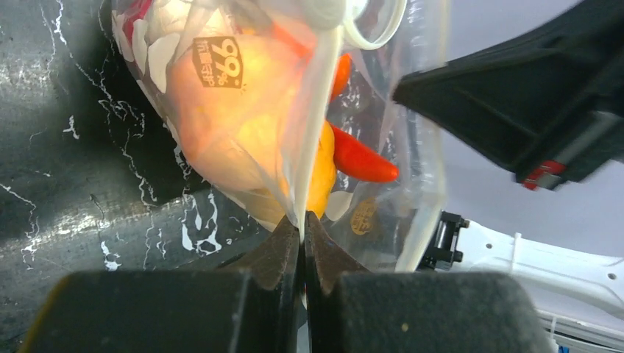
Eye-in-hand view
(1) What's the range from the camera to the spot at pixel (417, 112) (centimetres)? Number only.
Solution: 19.3
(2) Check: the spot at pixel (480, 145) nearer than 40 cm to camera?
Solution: yes
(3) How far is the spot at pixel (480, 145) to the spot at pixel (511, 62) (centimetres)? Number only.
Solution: 4.7
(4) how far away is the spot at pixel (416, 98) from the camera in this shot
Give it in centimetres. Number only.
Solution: 18.7
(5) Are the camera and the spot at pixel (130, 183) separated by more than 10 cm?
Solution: yes
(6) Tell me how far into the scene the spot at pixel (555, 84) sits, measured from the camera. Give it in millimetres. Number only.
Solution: 152
